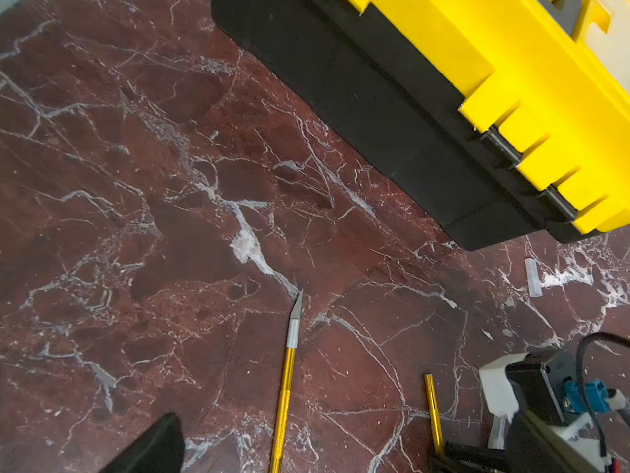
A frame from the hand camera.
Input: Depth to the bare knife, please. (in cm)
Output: 23.7 cm.
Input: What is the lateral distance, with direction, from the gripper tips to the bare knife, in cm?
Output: It's 4.2 cm left.
